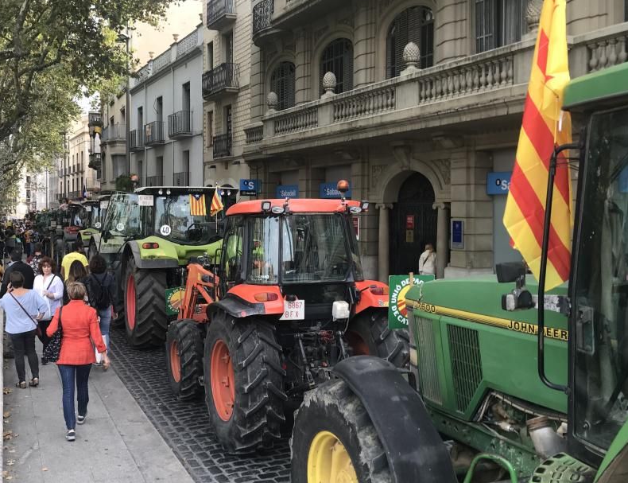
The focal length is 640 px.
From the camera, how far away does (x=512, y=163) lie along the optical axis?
13.1m

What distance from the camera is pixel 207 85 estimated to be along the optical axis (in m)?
26.3

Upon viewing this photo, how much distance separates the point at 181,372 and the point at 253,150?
15.5 meters

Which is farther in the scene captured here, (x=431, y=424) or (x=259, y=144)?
(x=259, y=144)

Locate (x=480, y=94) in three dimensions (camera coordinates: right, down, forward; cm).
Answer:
(307, -272, 1191)

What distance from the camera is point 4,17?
1558cm

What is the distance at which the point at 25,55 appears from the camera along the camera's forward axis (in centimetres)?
1394

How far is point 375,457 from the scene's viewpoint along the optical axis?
3.28 m

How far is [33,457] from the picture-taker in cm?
592

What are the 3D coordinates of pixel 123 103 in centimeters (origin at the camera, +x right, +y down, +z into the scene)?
(-1271, -923, 4247)

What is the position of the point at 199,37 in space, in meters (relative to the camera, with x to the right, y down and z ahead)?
(-5.21, -9.22, 28.93)

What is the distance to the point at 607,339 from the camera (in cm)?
262

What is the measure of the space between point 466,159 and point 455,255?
6.78 feet

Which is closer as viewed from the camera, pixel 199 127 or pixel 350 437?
pixel 350 437

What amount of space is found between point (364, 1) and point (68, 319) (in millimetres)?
13200

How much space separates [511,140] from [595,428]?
10.8 metres

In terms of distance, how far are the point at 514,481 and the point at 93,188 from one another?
53.4 m

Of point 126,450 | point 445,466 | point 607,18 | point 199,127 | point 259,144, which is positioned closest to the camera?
point 445,466

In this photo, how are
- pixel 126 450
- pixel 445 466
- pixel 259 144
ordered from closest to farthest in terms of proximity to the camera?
pixel 445 466 → pixel 126 450 → pixel 259 144

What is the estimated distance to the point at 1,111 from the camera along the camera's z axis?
2448 cm

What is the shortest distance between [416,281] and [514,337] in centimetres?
322

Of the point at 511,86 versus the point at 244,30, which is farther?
the point at 244,30

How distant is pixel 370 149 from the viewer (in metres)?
17.0
